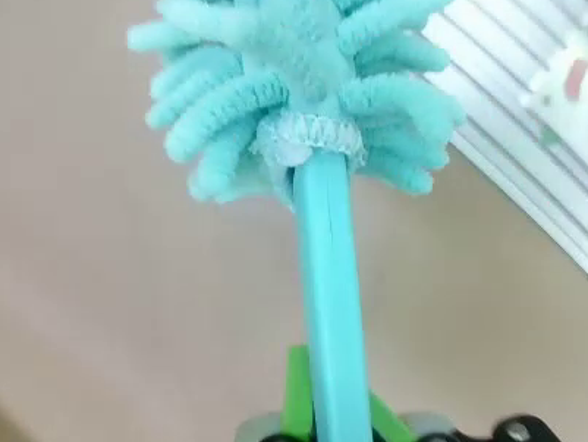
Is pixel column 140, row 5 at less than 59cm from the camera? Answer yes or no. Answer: yes
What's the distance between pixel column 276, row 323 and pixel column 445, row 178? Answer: about 15.0cm
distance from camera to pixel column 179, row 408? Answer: about 37.2cm
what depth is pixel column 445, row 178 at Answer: about 33.5cm
